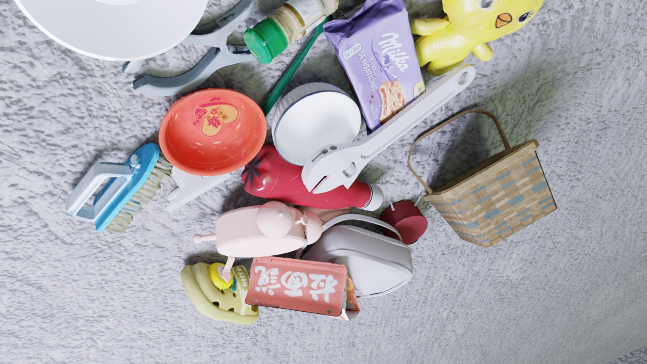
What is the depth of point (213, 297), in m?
0.749
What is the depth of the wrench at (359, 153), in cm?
62.0
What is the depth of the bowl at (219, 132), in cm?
57.7
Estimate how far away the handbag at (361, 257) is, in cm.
85.9
